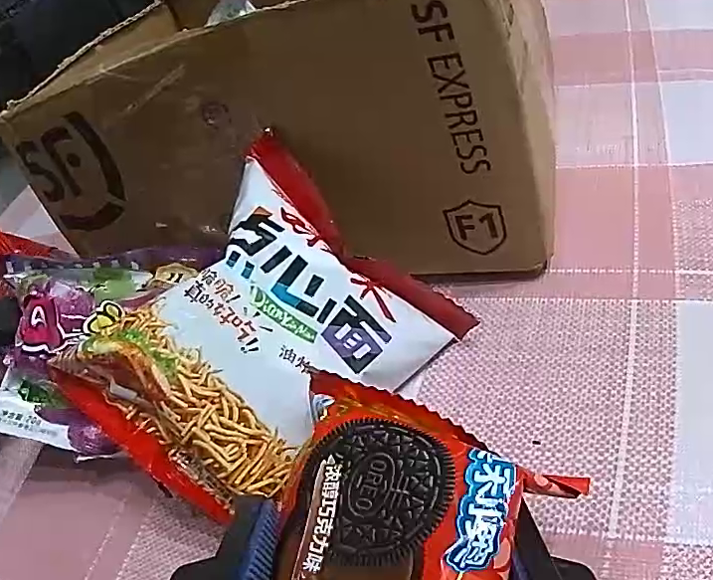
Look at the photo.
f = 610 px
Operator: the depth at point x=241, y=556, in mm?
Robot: Approx. 91 mm.
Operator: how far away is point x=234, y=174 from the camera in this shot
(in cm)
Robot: Approx. 21.3 cm.
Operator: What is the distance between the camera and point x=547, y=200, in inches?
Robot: Approx. 8.0 in.
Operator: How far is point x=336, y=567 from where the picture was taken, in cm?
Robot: Approx. 9.9 cm.
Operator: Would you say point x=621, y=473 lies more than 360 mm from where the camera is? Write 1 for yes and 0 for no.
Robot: 0
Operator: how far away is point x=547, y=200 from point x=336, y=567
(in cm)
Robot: Approx. 14.9 cm.
